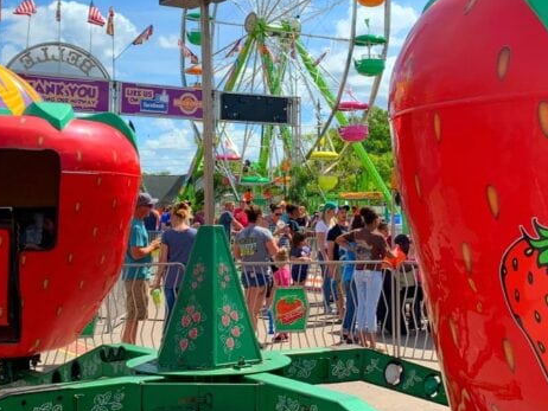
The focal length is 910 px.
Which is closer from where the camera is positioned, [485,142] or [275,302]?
[485,142]

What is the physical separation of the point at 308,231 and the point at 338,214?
0.63 m

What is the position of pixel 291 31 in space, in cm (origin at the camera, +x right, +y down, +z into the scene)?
(56, -568, 2938)

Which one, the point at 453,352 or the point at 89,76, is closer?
the point at 453,352

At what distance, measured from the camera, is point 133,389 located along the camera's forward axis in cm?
405

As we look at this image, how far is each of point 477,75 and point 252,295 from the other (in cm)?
832

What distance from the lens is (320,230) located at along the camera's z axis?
15.4 m

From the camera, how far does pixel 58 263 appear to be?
4.95 metres

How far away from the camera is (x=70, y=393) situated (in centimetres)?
394

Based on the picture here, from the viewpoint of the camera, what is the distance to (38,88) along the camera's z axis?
29.7 metres

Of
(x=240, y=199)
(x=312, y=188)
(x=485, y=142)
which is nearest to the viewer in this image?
(x=485, y=142)

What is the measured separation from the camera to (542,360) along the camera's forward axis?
177 centimetres

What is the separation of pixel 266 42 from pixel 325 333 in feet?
66.9

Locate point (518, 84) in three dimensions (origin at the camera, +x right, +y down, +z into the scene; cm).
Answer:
(45, -22, 166)

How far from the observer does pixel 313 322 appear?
12.1m

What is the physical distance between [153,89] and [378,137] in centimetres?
2787

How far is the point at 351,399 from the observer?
356cm

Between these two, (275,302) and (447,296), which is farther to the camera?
(275,302)

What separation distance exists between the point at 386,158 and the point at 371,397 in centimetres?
5270

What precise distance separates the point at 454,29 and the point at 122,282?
8464 mm

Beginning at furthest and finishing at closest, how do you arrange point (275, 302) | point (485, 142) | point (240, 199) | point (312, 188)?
point (312, 188) > point (240, 199) > point (275, 302) > point (485, 142)

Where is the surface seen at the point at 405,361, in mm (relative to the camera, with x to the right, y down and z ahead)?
(696, 824, 4873)

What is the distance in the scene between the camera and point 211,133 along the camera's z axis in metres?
5.23
